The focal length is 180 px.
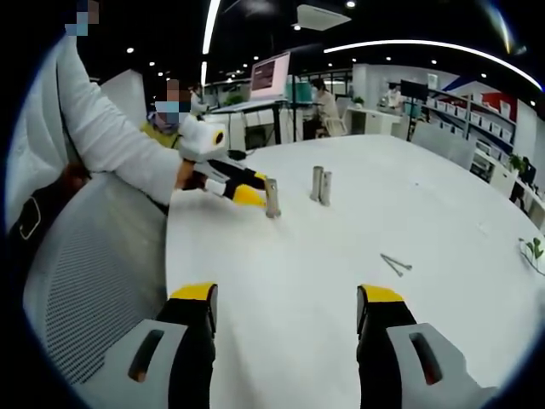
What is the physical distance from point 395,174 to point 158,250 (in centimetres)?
59.8

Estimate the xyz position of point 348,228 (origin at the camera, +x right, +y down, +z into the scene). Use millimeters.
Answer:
(108, 33, 272)

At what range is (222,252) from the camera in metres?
0.242

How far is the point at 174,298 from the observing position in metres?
0.108

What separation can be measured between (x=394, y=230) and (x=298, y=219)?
0.550 ft

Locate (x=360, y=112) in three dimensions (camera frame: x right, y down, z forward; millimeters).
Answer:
(1621, -1942, 3034)

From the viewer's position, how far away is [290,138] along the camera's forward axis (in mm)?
2111

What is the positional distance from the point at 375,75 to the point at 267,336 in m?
6.099

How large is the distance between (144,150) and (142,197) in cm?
9.5

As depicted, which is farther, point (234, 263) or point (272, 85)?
point (272, 85)

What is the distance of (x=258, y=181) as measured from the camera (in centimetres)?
32.2

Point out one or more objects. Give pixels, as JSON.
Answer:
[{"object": "white sleeve", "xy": [111, 137]}]

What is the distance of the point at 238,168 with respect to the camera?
1.043 ft

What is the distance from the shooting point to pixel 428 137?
2.419 feet

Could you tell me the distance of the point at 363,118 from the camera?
3.148 meters

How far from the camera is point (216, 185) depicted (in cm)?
26.1

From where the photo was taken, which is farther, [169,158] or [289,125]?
[289,125]

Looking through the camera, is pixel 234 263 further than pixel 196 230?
No
